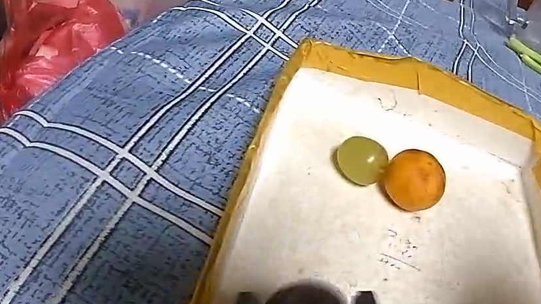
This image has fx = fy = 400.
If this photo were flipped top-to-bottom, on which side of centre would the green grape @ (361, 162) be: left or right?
Right

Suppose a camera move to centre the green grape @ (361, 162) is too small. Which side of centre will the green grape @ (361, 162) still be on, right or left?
Right

